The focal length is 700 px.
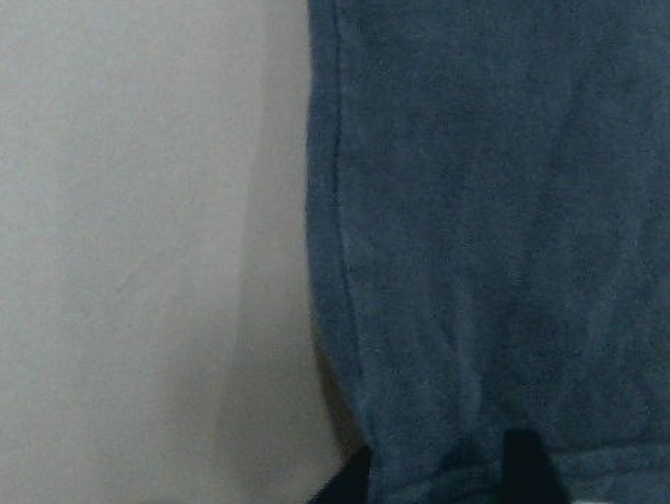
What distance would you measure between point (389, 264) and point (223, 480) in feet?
0.188

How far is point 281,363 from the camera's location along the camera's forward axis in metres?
0.154

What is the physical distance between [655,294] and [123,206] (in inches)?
5.06

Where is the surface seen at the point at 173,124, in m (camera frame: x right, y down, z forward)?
(-0.034, -0.027, 0.150)

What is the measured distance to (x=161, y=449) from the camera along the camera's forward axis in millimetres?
147

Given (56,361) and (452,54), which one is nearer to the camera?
(56,361)

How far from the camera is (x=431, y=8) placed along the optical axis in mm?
167

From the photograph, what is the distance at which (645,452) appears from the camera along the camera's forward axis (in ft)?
0.542

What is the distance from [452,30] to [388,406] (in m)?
0.090

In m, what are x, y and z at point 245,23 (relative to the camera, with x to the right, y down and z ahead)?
(-0.020, -0.051, 0.154)

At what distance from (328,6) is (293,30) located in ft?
0.035

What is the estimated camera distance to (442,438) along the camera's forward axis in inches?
5.93

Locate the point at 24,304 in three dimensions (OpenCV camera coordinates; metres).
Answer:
(-0.060, 0.010, 0.141)

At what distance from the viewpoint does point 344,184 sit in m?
0.156

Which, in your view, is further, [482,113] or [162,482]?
[482,113]

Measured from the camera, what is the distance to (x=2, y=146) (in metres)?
0.141

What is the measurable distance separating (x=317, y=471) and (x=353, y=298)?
3.8 cm

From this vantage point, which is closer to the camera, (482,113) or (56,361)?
(56,361)

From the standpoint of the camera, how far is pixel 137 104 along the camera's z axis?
0.148 metres

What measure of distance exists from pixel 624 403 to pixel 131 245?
11.9 cm

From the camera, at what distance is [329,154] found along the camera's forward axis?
157 millimetres
